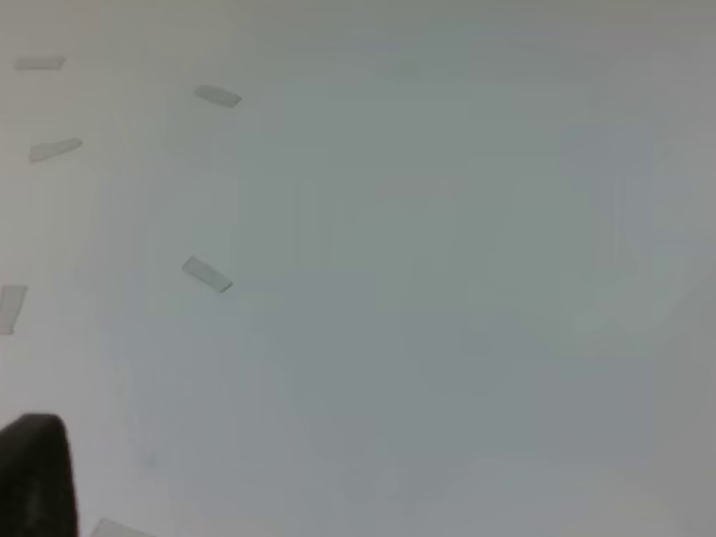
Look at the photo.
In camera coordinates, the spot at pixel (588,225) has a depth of 48.6 cm.
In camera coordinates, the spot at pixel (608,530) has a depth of 37.4 cm.
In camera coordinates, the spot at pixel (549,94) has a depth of 56.0 cm.
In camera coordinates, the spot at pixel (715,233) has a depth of 48.0 cm.
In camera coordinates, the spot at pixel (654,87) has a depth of 56.2 cm.
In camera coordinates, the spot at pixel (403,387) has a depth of 42.4 cm.
